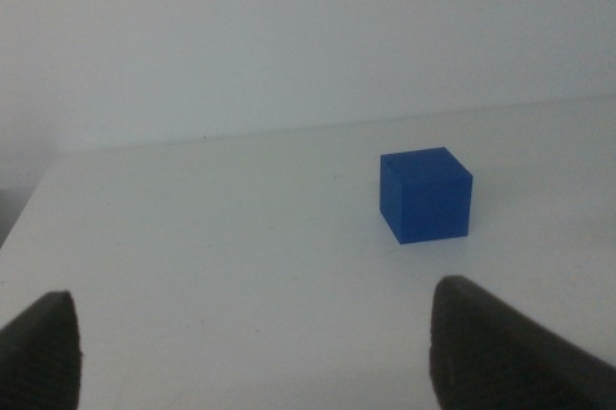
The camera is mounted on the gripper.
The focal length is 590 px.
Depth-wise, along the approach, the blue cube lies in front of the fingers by 28.8 cm.
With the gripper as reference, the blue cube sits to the right.
